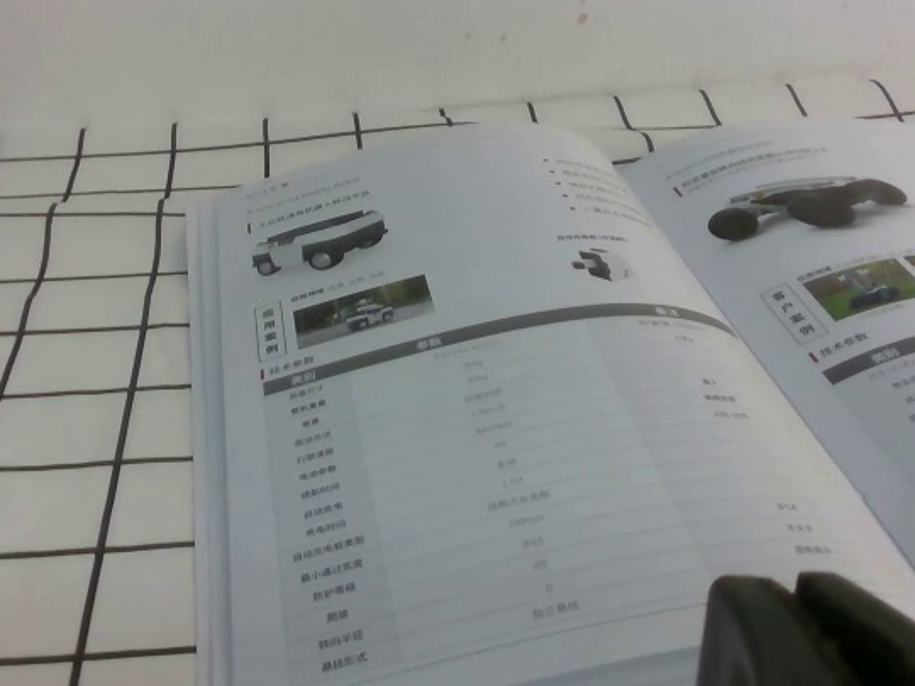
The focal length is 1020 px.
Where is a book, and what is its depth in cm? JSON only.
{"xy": [526, 388], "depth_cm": 33.5}
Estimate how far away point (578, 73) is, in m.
0.551
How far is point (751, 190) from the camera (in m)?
0.442
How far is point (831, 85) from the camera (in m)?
0.560
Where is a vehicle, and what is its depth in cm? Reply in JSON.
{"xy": [322, 243], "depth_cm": 42.5}
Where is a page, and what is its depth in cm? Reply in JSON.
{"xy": [819, 278], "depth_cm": 39.1}
